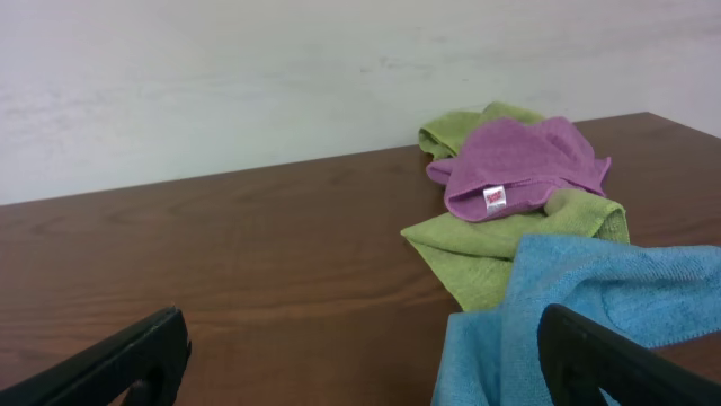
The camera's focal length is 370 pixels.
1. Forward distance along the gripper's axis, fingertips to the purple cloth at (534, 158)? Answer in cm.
29.7 cm from the fingertips.
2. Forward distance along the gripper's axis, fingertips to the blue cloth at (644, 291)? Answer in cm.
14.2 cm from the fingertips.
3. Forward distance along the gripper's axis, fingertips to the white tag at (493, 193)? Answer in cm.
25.6 cm from the fingertips.
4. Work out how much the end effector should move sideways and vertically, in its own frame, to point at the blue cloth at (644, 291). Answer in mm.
Aligning the claw with the blue cloth at (644, 291) in the gripper frame takes 208 mm to the right and 98 mm down.
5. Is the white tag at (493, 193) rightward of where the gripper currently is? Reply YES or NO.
YES.
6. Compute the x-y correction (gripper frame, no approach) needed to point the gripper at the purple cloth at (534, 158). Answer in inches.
It's 7.3 in to the right and 1.8 in down in the gripper's frame.
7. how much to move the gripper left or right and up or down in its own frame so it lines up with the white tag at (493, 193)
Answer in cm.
The alignment correction needed for the white tag at (493, 193) in the gripper's frame is 13.2 cm to the right and 7.0 cm down.
